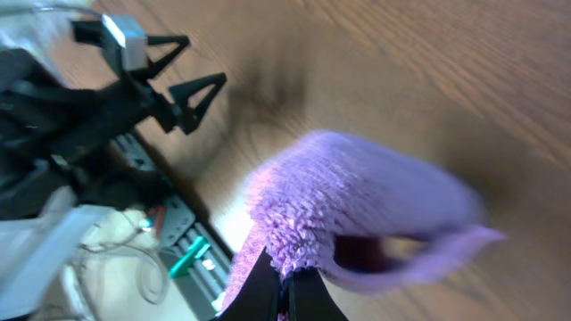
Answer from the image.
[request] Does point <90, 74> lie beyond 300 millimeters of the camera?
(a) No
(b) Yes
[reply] b
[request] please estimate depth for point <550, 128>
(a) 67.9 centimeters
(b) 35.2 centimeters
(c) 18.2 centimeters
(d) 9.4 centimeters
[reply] b
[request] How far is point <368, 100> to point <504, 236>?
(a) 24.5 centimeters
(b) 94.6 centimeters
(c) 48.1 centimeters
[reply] a
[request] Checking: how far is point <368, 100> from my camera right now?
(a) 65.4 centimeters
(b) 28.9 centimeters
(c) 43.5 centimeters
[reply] c
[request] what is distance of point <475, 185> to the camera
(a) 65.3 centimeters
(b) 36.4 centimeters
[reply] b
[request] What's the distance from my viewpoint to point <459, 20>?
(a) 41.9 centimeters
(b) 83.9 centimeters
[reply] a
